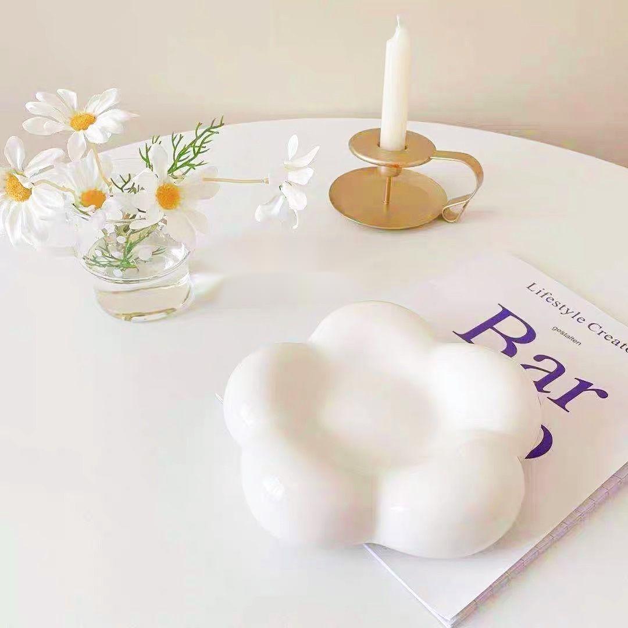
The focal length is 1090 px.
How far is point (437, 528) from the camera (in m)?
0.613
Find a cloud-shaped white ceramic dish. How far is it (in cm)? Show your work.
Location: (382, 434)
Edges: (227, 414), (525, 455)
Size in pixels = √((525 − 227)² + (455 − 414)²) = 301 px
Actual size ≈ 18.3 cm
Distance from the camera = focal length × actual size ÷ size in pixels = 1090 × 18.3 ÷ 301 = 66.3 cm
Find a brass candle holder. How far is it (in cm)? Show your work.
Location: (398, 184)
Edges: (331, 185), (481, 184)
Size in pixels = √((481 − 331)² + (185 − 184)²) = 150 px
Actual size ≈ 12.5 cm
Distance from the camera = focal length × actual size ÷ size in pixels = 1090 × 12.5 ÷ 150 = 90.8 cm
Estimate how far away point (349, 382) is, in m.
0.688
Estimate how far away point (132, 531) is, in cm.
65.0
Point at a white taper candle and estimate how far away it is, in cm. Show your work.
Location: (395, 89)
Edges: (392, 150), (398, 15)
Size in pixels = √((398 − 392)² + (150 − 15)²) = 135 px
Actual size ≈ 10.7 cm
Distance from the camera = focal length × actual size ÷ size in pixels = 1090 × 10.7 ÷ 135 = 86.4 cm
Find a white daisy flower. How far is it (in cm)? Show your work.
Location: (77, 118)
Edges: (25, 120), (134, 117)
Size in pixels = √((134 − 25)² + (120 − 117)²) = 109 px
Actual size ≈ 7.2 cm
Distance from the camera = focal length × actual size ÷ size in pixels = 1090 × 7.2 ÷ 109 = 72.0 cm
